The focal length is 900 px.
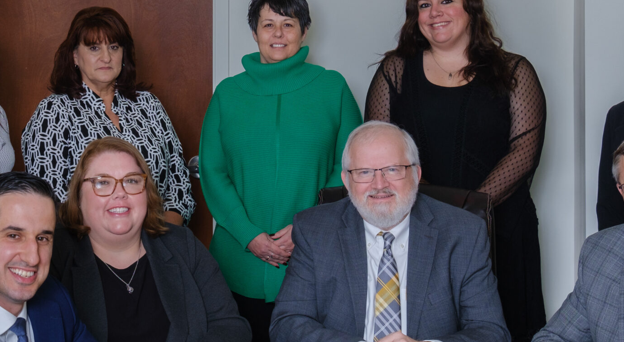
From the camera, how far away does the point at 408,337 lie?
7.93 ft

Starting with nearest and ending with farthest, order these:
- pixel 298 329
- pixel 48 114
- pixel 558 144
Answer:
1. pixel 298 329
2. pixel 48 114
3. pixel 558 144

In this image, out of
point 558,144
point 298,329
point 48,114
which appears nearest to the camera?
point 298,329

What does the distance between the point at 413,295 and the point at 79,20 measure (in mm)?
1806

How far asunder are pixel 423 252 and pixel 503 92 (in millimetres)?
1004

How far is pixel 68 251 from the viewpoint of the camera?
2.54m

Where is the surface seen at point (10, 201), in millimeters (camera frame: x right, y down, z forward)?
(-656, 65, 1924)

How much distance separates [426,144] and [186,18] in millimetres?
1594

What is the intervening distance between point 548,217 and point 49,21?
8.60 ft

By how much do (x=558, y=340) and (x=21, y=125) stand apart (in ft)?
10.3

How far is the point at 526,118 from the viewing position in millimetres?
3429

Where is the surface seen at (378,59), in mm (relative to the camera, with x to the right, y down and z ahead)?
(315, -533, 4344)

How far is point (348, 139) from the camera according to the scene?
2.94 metres

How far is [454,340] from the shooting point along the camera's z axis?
95.4 inches

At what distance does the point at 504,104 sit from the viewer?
343cm

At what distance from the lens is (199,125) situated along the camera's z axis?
4479 millimetres

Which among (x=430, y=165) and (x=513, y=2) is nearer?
(x=430, y=165)

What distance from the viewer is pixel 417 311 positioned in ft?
8.62

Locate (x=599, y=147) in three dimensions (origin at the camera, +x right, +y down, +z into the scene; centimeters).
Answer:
(122, -10, 392)

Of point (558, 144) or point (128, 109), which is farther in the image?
point (558, 144)

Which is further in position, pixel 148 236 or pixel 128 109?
pixel 128 109

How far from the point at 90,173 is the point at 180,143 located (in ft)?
4.61

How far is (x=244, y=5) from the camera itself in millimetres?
4401
